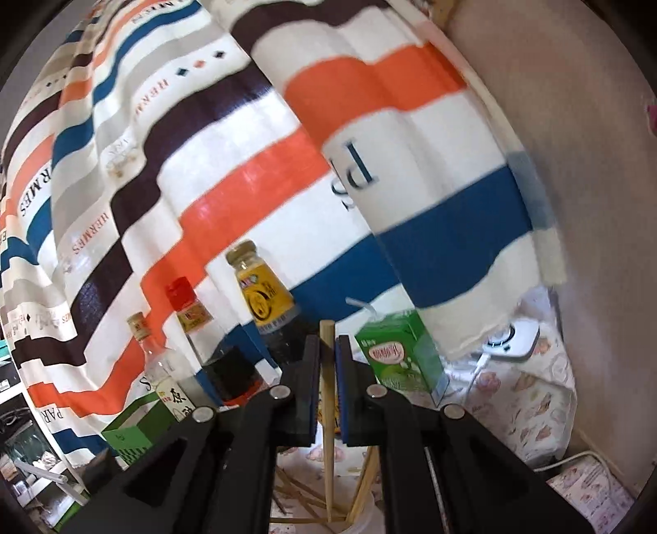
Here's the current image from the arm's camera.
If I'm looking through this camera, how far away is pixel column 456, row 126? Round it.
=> 6 in
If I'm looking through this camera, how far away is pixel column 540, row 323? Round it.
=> 8 in
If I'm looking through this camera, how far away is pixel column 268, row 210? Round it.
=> 10 in
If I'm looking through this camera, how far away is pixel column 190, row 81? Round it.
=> 8 in
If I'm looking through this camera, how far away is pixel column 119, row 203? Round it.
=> 10 in
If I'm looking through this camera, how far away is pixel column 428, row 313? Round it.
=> 7 in
